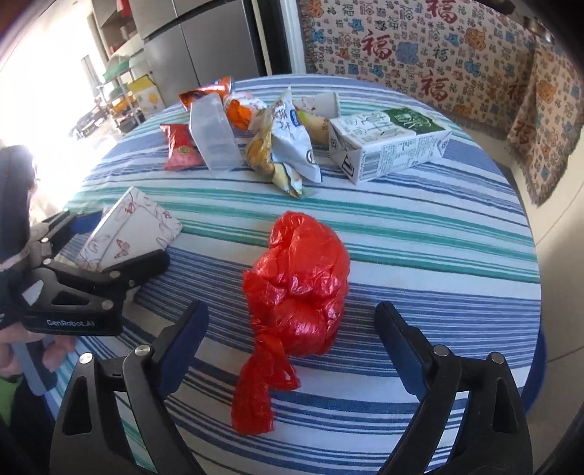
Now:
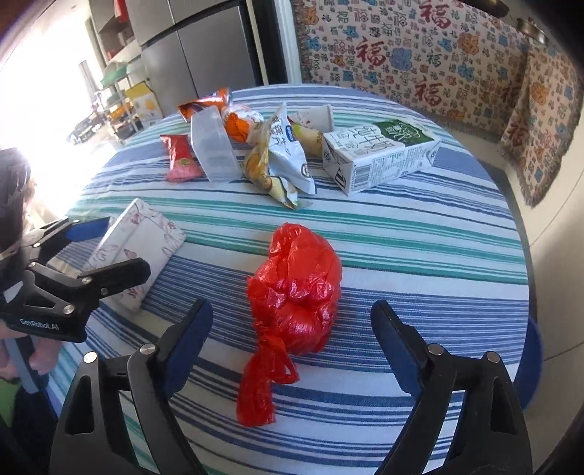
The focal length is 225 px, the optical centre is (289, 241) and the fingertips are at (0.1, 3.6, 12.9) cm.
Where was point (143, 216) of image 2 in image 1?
[137, 205]
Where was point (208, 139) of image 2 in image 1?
[208, 125]
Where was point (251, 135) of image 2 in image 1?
[253, 122]
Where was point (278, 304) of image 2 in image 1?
[277, 301]
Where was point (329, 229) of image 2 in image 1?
[335, 219]
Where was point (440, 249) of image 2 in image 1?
[452, 243]
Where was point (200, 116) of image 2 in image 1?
[200, 103]
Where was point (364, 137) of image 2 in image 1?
[373, 124]
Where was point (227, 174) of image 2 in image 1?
[228, 162]
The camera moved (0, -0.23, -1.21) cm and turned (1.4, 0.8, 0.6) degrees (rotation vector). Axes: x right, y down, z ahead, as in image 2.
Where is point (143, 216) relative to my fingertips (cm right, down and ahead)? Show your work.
In image 1: (137, 205)
Lens distortion: too large to triangulate
Estimated depth ≈ 14.2 cm
Right of the camera ≈ -10.9 cm
Down from the camera ≈ -1.9 cm
From the fingertips = (right, down, depth) - fingertips = (-10.9, -1.9, 14.2) - (0.1, 3.6, 12.9) = (-11.0, -5.5, 1.3) cm
Is that point where the fingertips would close? no
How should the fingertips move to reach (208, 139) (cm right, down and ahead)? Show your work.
In image 1: (208, 125)
Lens distortion: too large to triangulate
Estimated depth ≈ 16.6 cm
Right of the camera ≈ -6.8 cm
Down from the camera ≈ -8.6 cm
From the fingertips = (right, down, depth) - fingertips = (-6.8, -8.6, 16.6) - (0.1, 3.6, 12.9) = (-6.9, -12.2, 3.7) cm
Is that point where the fingertips would close? no
